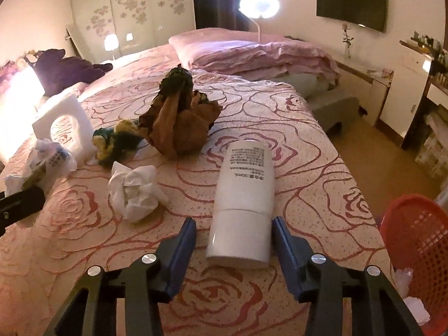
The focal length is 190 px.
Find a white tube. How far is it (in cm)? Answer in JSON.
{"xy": [243, 201], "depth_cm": 11.5}
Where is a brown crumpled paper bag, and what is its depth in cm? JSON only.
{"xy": [176, 120], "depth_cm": 15.3}
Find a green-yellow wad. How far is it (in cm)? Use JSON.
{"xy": [117, 138], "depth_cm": 16.4}
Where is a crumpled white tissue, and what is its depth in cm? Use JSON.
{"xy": [136, 189], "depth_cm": 12.1}
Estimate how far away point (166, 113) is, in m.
0.149
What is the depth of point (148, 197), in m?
0.121
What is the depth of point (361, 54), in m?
1.356
